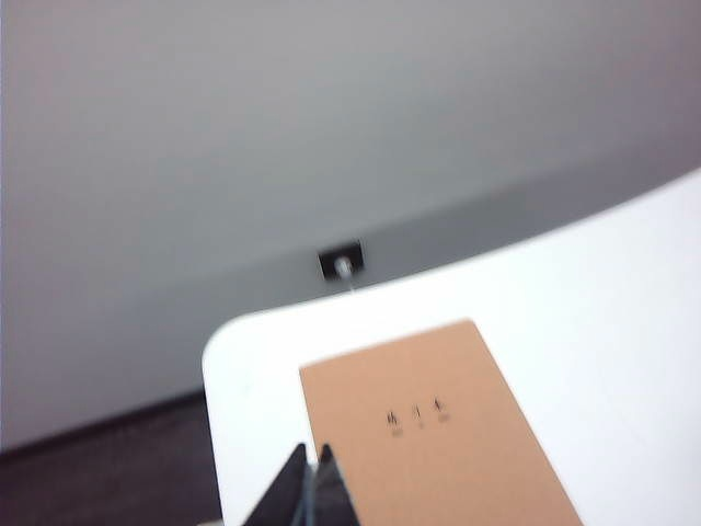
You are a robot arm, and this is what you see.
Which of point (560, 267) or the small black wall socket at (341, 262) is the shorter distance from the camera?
Point (560, 267).
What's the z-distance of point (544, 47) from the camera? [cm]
About 77.8 cm.
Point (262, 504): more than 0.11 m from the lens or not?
No.
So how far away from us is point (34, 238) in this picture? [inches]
About 29.6 in.
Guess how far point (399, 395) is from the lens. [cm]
About 45.4 cm.
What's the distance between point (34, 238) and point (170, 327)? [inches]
About 12.5 in.
